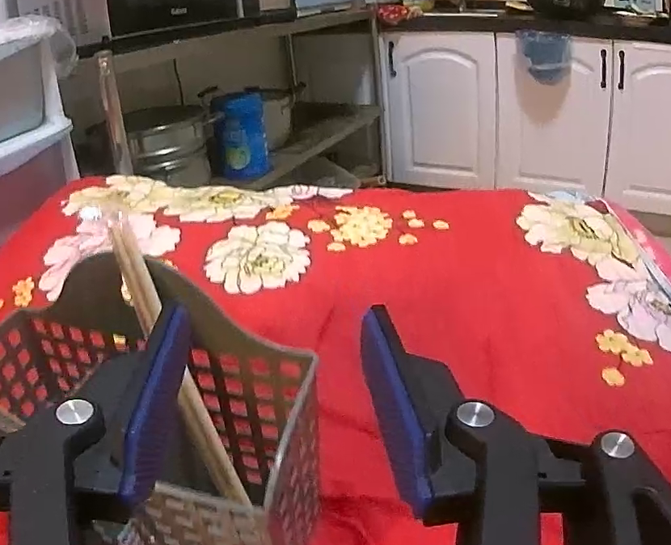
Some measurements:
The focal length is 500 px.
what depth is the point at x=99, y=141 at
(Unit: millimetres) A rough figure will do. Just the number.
893
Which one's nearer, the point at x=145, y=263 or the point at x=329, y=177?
point at x=145, y=263
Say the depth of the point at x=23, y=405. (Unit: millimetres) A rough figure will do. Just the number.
237
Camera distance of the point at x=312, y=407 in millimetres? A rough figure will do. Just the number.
199
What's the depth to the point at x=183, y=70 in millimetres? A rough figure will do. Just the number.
1314
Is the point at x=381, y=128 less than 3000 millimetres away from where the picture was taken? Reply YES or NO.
YES
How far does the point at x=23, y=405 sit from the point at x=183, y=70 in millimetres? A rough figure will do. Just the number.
1295
